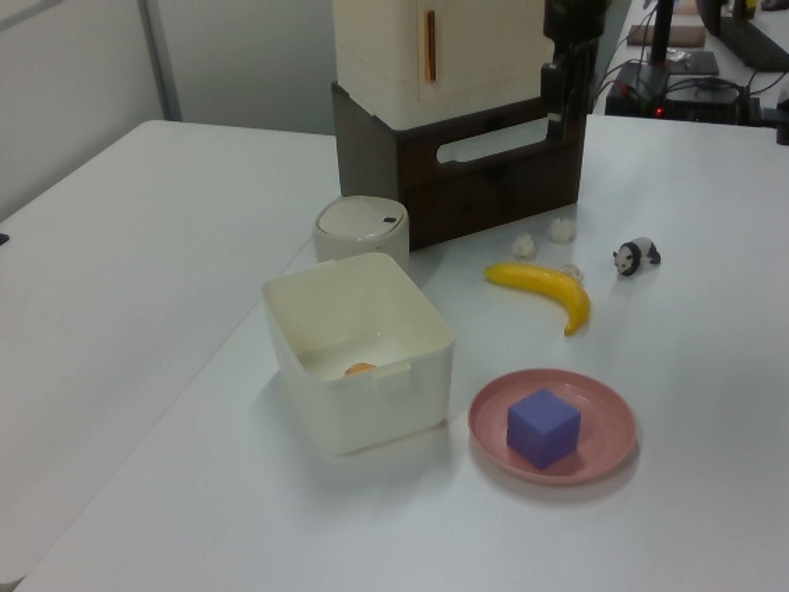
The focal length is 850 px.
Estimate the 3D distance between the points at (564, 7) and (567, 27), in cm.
2.6
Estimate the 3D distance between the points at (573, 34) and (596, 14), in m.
0.035
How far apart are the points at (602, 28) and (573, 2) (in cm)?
5.1
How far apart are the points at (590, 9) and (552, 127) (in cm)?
15.1
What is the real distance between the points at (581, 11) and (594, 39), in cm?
4.1
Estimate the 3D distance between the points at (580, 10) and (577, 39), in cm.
3.5
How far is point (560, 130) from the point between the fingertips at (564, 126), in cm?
4.0
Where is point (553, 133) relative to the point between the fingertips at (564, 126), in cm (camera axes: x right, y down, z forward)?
-2.3, 1.8, -3.5
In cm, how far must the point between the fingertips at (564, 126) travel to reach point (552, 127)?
4.5
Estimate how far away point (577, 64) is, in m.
1.066
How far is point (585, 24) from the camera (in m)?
1.027
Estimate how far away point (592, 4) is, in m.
1.016
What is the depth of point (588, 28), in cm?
103.1
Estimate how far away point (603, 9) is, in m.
1.031
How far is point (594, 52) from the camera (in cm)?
112.3
